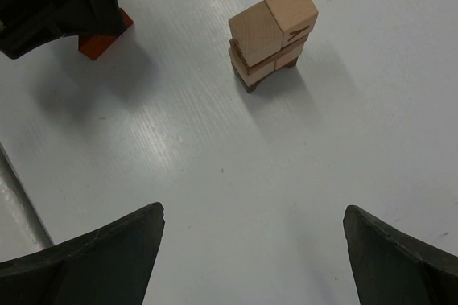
left/right distance from the fingertips to the wood block tower
(in centimetres) 0.9 centimeters right
how far do I still have to push forward to be even with the wood block tower
(in centimetres) about 14.2 centimeters
